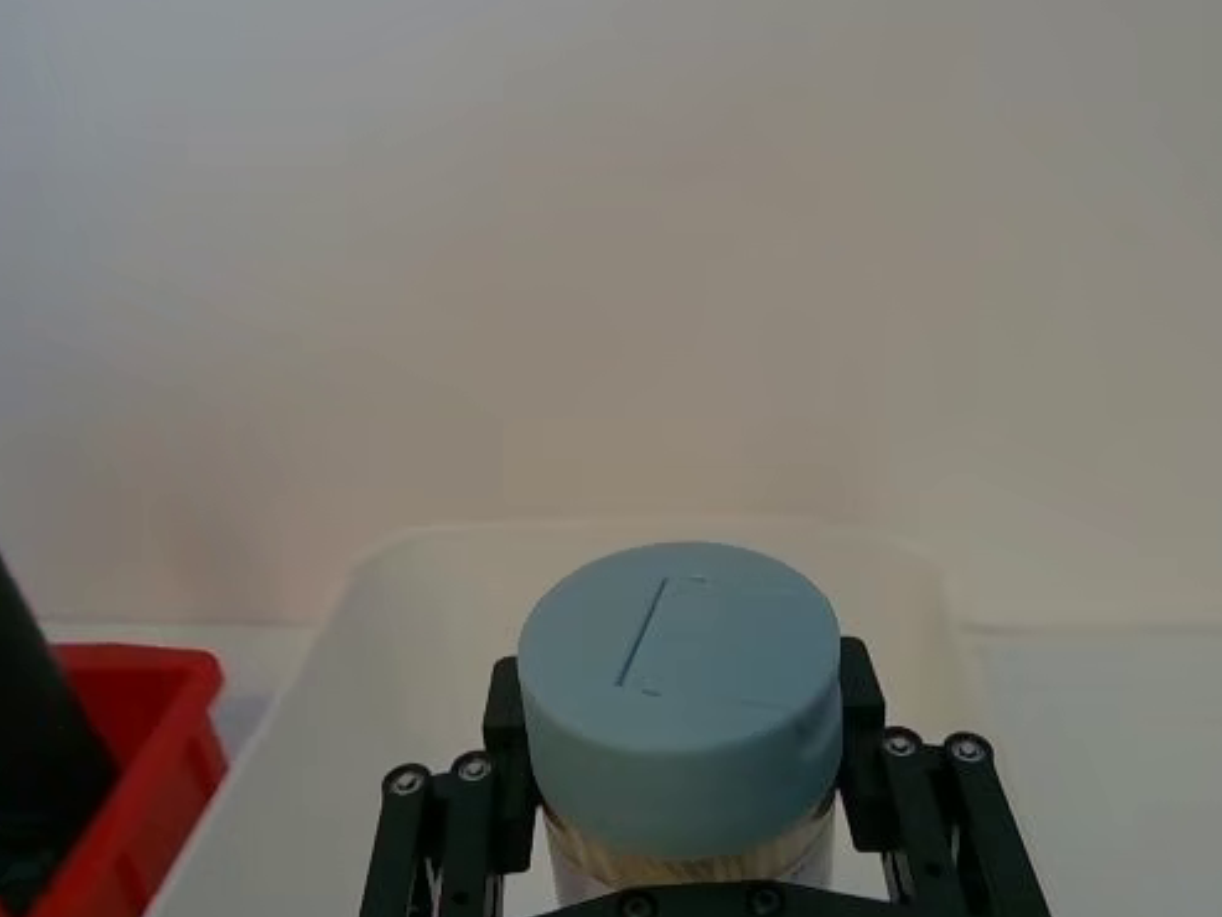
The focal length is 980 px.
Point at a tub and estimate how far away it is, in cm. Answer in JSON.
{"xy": [680, 658], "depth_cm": 13.1}
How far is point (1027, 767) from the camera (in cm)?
38.3
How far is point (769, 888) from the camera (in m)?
0.112
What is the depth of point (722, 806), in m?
0.120
